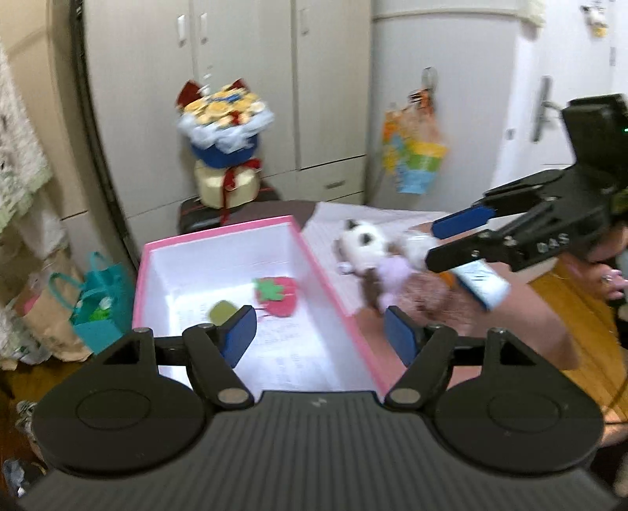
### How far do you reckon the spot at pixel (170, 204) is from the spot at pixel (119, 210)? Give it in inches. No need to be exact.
It's about 8 in.

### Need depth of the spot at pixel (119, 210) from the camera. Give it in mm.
I'd estimate 914 mm.

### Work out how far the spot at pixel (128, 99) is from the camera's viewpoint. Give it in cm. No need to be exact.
Depth: 69 cm.

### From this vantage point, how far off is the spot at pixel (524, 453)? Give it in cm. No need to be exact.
It's 3 cm away.

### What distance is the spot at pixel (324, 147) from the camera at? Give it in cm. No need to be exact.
The camera is 117 cm from the spot at pixel (324, 147).

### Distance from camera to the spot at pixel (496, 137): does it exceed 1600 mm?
No

